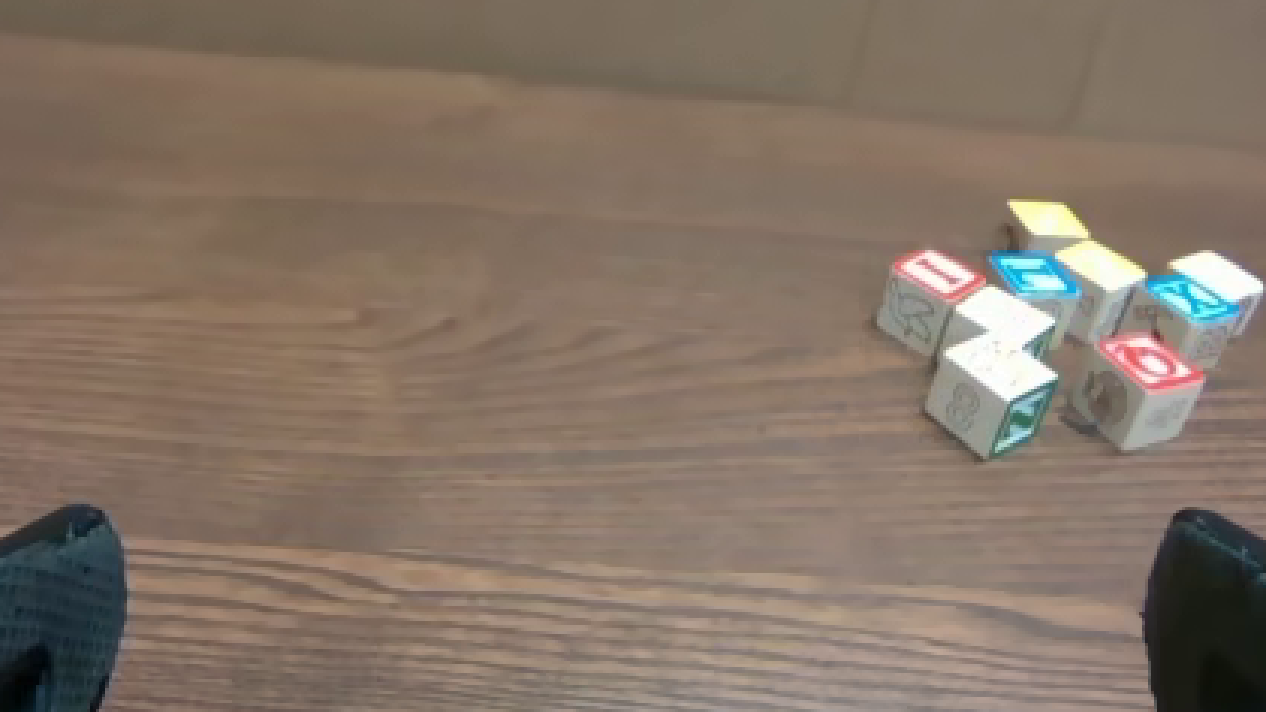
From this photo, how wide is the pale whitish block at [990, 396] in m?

0.045

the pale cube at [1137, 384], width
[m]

0.043

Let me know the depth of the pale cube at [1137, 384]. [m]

0.359

